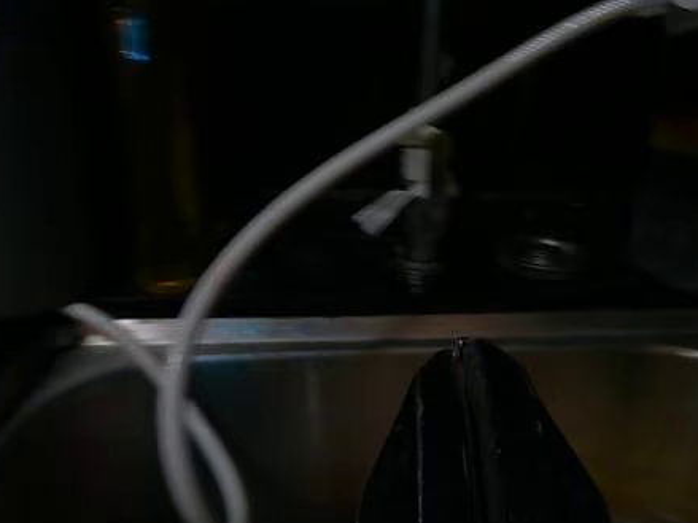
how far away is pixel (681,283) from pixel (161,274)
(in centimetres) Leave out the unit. 39.8
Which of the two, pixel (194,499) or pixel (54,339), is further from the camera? pixel (54,339)
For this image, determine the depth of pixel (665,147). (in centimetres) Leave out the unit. 48.0
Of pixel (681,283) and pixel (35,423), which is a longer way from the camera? pixel (681,283)
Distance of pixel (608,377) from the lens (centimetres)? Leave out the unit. 46.3
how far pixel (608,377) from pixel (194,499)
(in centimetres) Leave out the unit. 30.8
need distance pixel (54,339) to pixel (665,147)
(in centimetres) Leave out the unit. 46.3
